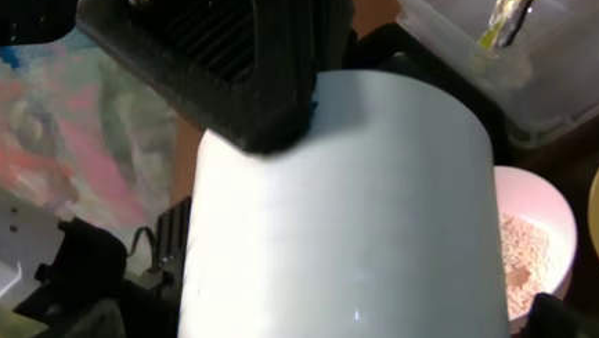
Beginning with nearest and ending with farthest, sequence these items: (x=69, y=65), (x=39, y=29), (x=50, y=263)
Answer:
(x=39, y=29), (x=50, y=263), (x=69, y=65)

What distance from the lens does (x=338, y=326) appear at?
0.223 feet

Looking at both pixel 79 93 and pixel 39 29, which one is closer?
pixel 39 29

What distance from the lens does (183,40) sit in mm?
105

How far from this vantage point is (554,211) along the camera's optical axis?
0.282m

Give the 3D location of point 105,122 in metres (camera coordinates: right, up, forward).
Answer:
(-0.401, 0.096, 0.946)

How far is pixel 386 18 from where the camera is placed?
607mm

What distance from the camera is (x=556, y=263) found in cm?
28.1

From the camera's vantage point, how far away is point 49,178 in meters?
0.993

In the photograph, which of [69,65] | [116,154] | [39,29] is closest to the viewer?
[39,29]

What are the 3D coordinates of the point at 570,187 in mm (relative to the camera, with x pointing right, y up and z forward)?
(201, -14, 324)

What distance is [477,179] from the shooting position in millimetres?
88

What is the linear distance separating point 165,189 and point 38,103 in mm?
312

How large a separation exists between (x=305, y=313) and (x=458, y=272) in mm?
28

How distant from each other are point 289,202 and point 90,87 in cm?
93.5

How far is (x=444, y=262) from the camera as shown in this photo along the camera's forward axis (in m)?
0.075

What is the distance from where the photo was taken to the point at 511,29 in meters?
0.379

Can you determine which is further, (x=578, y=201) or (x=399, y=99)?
(x=578, y=201)

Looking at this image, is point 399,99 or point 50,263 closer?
point 399,99

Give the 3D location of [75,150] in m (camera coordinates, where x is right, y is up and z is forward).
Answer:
(-0.475, 0.039, 0.968)

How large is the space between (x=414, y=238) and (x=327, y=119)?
0.026 meters

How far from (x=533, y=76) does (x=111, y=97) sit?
793 mm

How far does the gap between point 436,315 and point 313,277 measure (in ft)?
0.068
